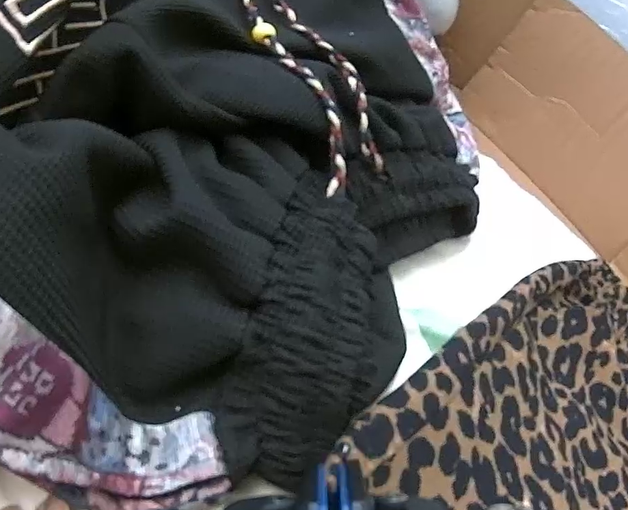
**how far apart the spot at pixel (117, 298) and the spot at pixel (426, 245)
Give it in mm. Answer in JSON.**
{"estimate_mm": 197}

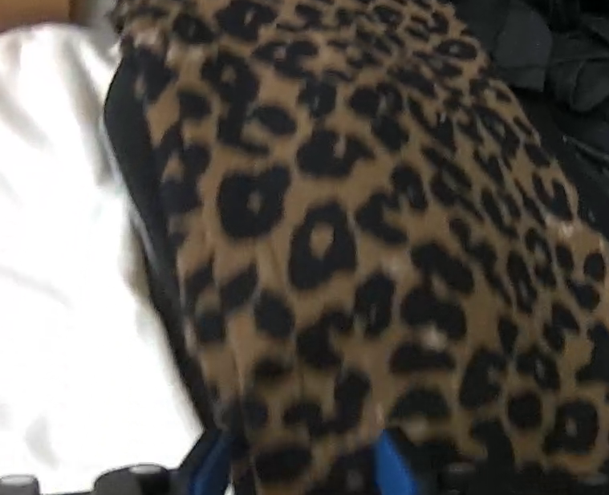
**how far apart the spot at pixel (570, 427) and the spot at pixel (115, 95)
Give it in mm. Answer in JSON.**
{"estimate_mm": 237}

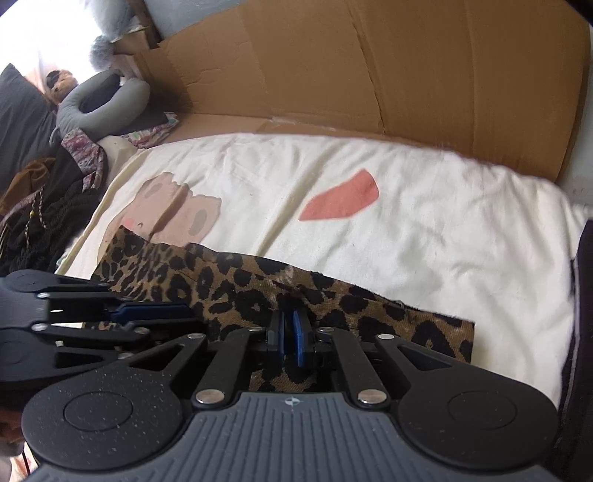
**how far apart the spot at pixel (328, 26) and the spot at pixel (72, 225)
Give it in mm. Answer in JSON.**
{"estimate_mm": 494}

